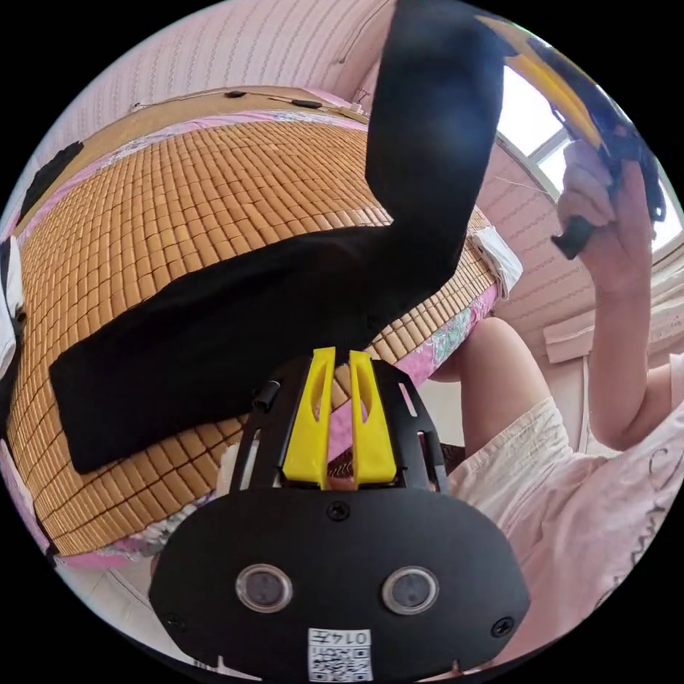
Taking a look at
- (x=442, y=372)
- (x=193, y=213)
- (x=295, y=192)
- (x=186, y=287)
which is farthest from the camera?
(x=442, y=372)

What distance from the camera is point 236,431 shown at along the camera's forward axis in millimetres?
202

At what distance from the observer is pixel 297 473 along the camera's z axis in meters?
0.06

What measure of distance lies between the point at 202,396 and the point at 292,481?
0.19 m

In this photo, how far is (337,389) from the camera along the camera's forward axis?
26.0cm

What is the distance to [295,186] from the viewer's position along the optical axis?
0.36m

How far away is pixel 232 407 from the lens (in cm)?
20.2

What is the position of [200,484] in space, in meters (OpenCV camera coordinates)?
(-0.163, 0.160, 0.167)

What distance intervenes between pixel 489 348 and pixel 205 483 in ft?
1.84

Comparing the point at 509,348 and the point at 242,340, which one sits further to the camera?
the point at 509,348

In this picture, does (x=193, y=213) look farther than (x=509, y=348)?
No

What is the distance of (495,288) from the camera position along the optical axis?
1.796 ft

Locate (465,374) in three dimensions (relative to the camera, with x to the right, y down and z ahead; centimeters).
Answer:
(29.8, 7.7, 44.0)

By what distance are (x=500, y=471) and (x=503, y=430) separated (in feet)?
0.24

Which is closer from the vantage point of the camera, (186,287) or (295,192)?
(186,287)

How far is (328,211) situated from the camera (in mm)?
357

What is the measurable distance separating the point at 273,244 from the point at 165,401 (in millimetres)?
251

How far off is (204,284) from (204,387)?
0.13 m

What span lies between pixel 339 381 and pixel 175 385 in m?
0.20

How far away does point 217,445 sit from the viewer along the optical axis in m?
0.19

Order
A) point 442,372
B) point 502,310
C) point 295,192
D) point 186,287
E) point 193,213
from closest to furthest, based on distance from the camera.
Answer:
point 186,287 → point 193,213 → point 295,192 → point 442,372 → point 502,310

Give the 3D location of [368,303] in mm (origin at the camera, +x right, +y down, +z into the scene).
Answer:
(39, -56, 298)

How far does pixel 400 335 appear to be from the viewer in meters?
0.33
